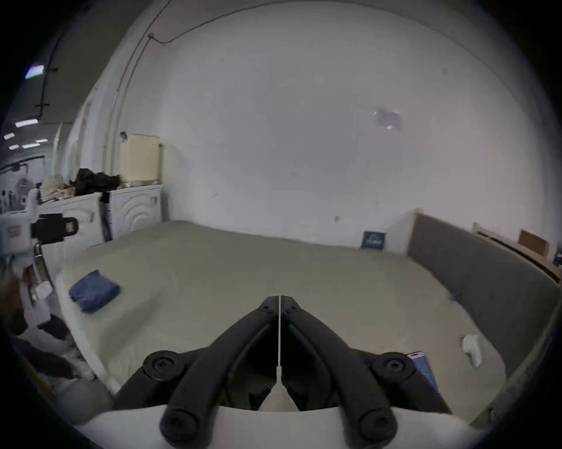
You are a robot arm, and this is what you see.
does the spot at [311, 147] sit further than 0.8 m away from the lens yes
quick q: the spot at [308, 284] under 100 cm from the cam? yes
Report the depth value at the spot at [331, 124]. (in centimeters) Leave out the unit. 100.0
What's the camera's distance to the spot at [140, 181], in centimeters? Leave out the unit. 114.9
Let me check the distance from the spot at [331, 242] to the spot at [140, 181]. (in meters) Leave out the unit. 1.759
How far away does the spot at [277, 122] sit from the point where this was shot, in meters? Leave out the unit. 1.078
